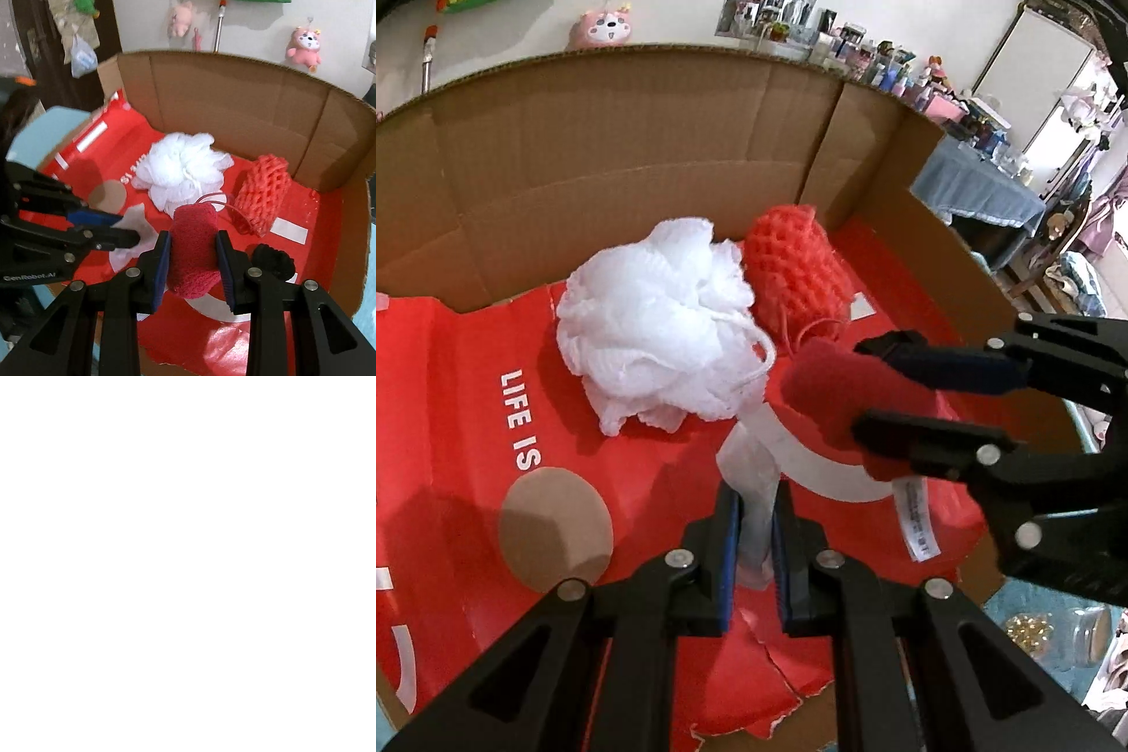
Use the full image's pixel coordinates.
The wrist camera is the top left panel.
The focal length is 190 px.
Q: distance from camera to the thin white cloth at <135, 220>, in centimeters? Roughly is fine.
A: 17
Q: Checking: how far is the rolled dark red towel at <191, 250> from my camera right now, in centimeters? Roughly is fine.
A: 11
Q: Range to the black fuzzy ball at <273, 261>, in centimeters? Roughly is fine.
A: 15
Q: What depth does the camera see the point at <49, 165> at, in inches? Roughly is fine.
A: 8
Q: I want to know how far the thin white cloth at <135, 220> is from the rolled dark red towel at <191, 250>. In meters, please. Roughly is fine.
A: 0.08
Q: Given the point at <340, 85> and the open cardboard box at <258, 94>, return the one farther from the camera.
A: point at <340, 85>
